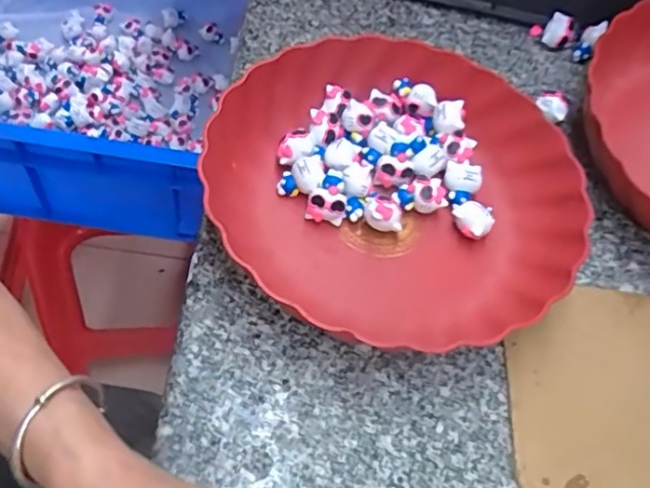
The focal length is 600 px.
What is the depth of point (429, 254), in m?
0.373
